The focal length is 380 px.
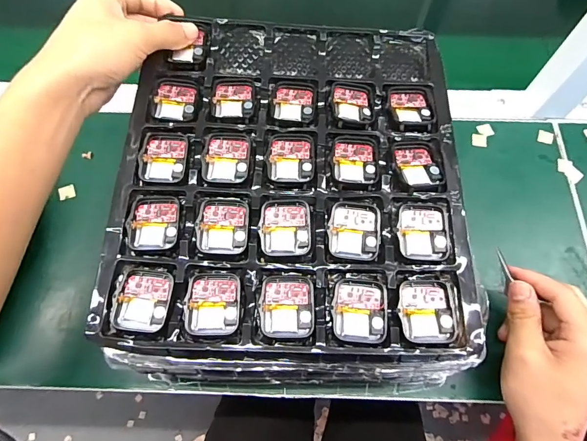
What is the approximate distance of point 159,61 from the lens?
335 mm

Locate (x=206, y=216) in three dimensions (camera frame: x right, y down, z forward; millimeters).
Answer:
(-65, -3, 283)

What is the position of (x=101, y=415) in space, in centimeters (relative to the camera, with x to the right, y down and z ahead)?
(-47.8, 48.6, 94.4)

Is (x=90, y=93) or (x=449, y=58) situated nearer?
(x=90, y=93)

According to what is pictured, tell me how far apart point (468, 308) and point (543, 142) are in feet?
0.915

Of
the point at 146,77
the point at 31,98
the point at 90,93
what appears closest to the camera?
the point at 31,98

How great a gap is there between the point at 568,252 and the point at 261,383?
1.081 feet

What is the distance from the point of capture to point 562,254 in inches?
15.05

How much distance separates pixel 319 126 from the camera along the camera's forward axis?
1.018ft

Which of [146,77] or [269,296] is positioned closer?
[269,296]

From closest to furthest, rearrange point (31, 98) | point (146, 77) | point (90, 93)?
point (31, 98) < point (90, 93) < point (146, 77)

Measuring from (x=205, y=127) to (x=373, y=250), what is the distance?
16.6 centimetres

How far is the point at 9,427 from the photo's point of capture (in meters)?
0.913

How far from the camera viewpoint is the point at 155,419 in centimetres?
94.9

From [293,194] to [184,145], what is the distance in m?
0.097

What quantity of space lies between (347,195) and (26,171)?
0.741ft

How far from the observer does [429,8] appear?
2.651 ft

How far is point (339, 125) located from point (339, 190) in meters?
0.059

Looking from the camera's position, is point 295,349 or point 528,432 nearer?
point 295,349

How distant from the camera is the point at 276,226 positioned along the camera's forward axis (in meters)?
0.282

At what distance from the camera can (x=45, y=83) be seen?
0.257 meters

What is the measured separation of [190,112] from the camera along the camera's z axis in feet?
1.043

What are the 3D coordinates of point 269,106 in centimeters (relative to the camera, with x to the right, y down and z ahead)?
(-2.0, -9.7, 32.1)
